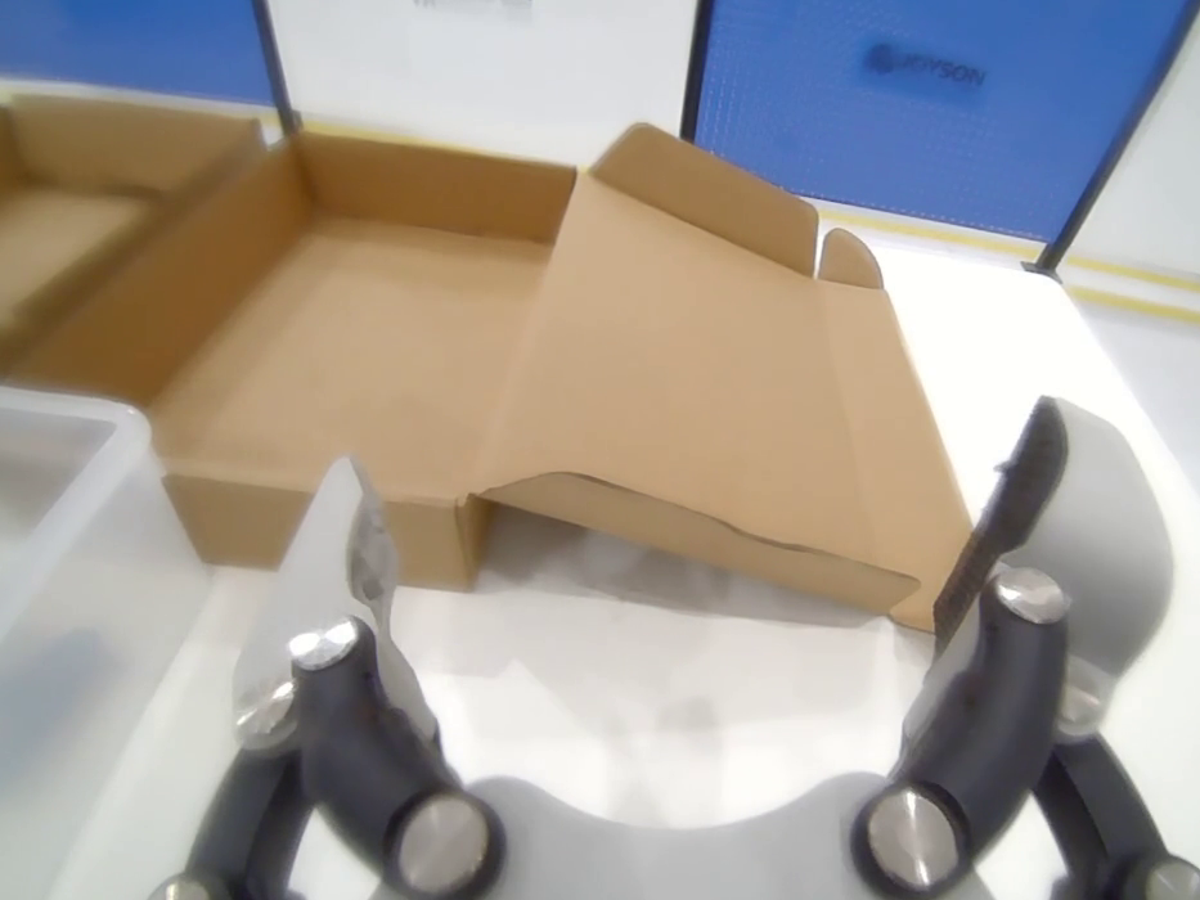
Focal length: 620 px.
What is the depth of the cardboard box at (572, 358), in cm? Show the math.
Real size ≈ 49.2 cm
Opposite edges: (72, 316), (920, 388)
Size in pixels = √((920 - 72)² + (388 - 316)²) = 851 px
Distance from the camera = focal length × real size / size in pixels = 620 × 49.2 / 851 = 35.8 cm
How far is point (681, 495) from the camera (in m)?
0.28
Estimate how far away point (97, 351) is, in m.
0.30
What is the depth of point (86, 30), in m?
2.10
